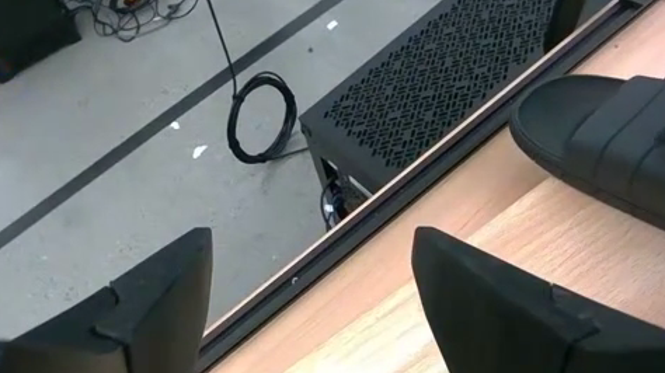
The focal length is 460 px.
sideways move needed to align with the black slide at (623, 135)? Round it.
22 centimetres to the right.

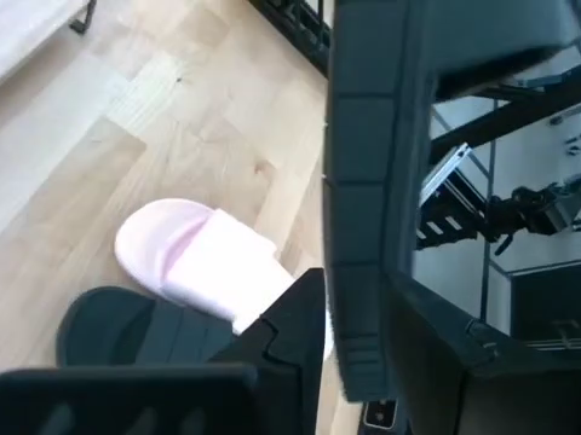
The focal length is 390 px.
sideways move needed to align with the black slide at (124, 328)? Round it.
17 centimetres to the left.

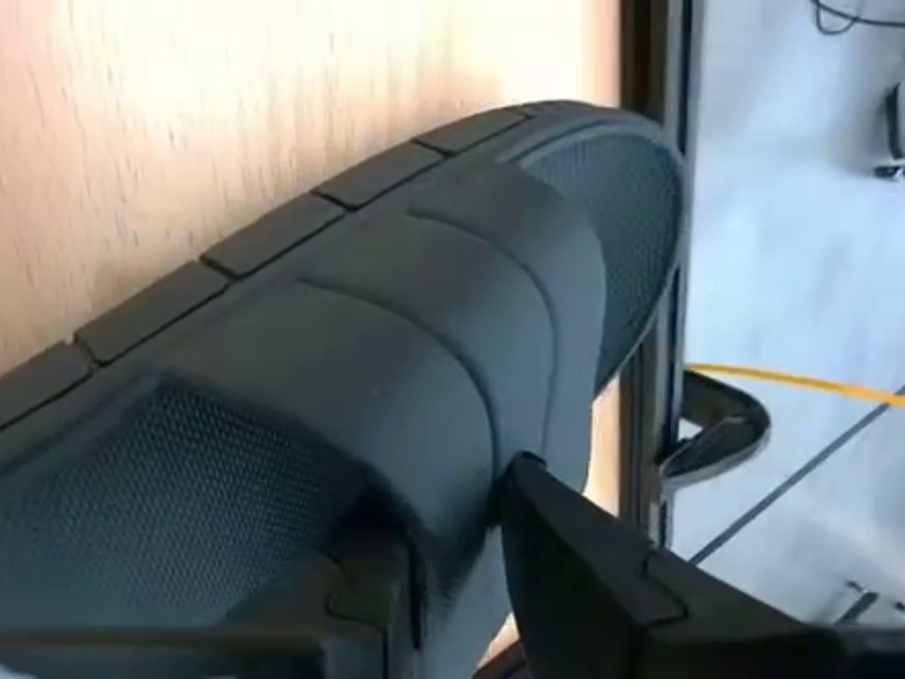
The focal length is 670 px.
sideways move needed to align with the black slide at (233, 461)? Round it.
4 centimetres to the left.

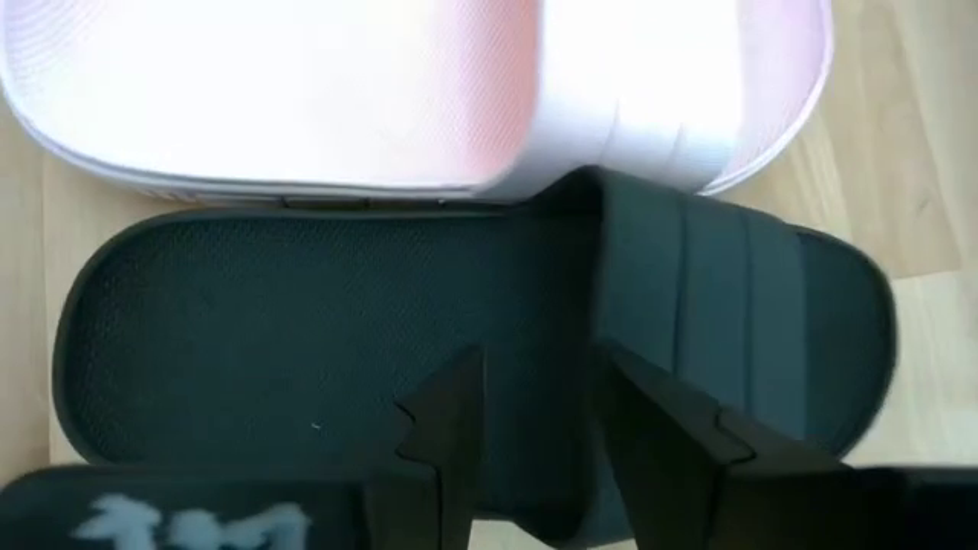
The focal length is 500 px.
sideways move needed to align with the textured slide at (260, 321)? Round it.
7 centimetres to the left.

